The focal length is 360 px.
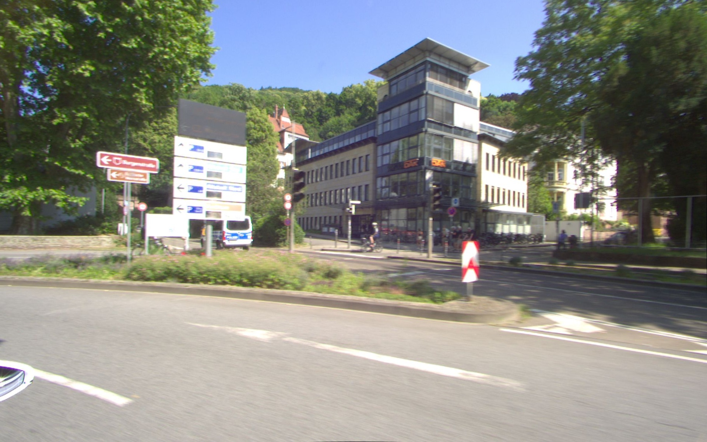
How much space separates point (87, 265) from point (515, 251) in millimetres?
27037

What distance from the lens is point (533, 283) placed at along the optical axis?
434 inches

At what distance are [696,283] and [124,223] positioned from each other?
33.8 meters

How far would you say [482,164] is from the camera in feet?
126

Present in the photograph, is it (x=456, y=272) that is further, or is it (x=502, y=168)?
(x=502, y=168)

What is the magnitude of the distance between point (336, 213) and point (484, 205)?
18.6m

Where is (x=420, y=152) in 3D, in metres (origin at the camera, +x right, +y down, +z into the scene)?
(6.88, -7.47, 37.50)

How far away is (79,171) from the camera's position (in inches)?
1023

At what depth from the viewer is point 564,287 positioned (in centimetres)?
1034

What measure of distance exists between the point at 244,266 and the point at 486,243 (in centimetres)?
2490

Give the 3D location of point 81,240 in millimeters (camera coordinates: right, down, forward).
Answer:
(-16649, 758, 22073)

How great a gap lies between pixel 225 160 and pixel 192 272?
578 centimetres

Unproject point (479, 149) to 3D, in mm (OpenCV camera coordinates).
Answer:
(13410, -7975, 38530)

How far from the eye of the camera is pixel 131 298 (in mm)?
7713

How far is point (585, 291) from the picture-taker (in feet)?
31.4

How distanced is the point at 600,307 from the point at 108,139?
99.5 feet

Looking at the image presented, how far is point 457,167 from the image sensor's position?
35394 mm

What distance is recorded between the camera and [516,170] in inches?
1738

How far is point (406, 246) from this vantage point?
30.5 metres

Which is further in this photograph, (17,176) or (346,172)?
(346,172)

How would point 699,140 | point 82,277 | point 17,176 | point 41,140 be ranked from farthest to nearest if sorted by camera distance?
point 41,140, point 17,176, point 699,140, point 82,277

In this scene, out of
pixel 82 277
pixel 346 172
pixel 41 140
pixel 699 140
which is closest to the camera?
pixel 82 277

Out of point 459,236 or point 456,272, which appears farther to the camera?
point 459,236
